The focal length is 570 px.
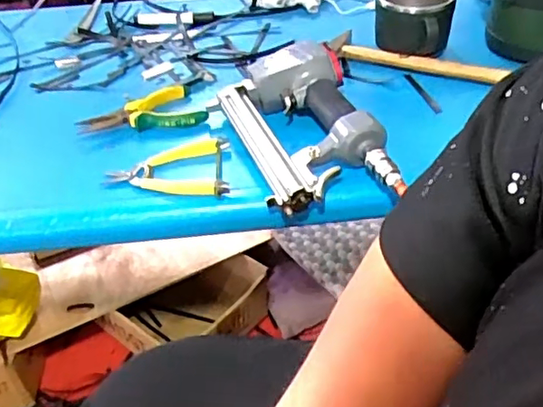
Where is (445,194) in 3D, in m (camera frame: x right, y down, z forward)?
(0.090, -0.004, 0.296)

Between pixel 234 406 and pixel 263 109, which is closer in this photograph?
pixel 234 406

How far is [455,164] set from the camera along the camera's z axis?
0.296m

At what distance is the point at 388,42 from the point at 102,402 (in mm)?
603

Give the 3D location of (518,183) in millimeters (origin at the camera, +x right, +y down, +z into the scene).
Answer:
(117, -10, 272)

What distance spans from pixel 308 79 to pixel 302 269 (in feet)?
1.519

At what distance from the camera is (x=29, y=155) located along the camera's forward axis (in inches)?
26.11

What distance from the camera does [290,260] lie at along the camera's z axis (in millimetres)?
1063

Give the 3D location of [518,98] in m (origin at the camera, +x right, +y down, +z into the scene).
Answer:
(0.119, -0.051, 0.276)

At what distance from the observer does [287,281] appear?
41.73 inches

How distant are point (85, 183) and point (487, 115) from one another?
45.0 centimetres

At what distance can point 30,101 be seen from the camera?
2.494 ft

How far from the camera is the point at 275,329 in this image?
1071 millimetres

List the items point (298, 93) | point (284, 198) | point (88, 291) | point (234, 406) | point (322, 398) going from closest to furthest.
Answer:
point (322, 398) < point (234, 406) < point (284, 198) < point (298, 93) < point (88, 291)

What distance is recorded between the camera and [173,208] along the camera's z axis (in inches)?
23.03

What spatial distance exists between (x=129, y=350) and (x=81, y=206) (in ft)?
1.734

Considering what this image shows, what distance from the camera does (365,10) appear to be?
944 millimetres

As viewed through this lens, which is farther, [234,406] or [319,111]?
[319,111]

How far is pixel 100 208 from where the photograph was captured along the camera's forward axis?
588 millimetres

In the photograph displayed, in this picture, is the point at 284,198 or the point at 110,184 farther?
the point at 110,184

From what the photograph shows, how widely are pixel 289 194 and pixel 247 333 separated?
59.7 centimetres

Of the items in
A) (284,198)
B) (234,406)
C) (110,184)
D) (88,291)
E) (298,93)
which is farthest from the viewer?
(88,291)

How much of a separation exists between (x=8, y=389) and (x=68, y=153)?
48.8 cm
